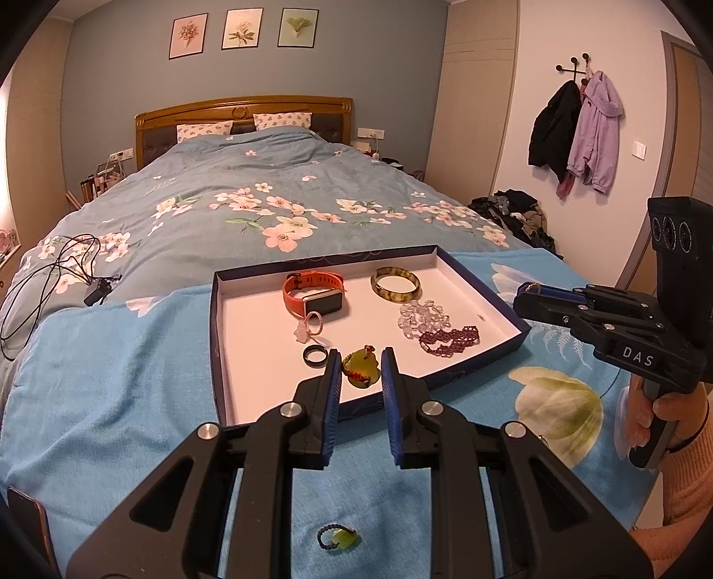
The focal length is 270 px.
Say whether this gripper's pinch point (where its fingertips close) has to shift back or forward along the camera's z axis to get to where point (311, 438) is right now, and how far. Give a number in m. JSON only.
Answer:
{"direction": "back", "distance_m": 0.059}

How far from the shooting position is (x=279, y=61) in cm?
154.5

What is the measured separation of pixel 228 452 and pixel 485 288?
317 millimetres

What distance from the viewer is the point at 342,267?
335mm

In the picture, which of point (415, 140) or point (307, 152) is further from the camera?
point (415, 140)

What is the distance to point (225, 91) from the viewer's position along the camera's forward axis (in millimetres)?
1544

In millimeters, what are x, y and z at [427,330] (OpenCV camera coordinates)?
(69, 44, 272)

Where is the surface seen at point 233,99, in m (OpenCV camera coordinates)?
(-0.968, -1.444, 1.584)

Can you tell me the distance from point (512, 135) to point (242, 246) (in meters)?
1.965

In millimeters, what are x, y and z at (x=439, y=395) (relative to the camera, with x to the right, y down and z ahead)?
(68, 92, 215)

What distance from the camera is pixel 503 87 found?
4.698ft

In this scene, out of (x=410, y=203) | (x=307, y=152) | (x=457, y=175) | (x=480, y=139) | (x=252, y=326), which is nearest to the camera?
(x=252, y=326)

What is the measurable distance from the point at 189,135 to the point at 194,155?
401 millimetres

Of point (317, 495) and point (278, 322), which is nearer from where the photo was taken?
point (317, 495)

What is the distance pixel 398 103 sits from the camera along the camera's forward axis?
208.1cm

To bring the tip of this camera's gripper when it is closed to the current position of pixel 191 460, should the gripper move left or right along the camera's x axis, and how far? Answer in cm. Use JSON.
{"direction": "left", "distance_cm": 4.6}

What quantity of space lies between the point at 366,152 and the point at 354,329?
226.9 centimetres

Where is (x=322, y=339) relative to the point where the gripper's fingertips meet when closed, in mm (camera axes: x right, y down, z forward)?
(-34, 15, 124)

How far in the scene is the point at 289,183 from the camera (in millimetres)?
943

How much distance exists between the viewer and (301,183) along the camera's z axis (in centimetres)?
100.2

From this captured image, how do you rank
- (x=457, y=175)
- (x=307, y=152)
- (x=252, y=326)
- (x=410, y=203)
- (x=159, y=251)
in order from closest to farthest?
(x=252, y=326)
(x=159, y=251)
(x=410, y=203)
(x=307, y=152)
(x=457, y=175)

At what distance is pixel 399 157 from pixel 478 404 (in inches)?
102.60

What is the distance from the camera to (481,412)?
0.201 m

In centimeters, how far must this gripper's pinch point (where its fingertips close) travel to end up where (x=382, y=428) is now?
9.3

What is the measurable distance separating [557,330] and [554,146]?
1467 millimetres

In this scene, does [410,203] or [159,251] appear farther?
[410,203]

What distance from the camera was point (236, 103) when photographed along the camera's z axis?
5.231 ft
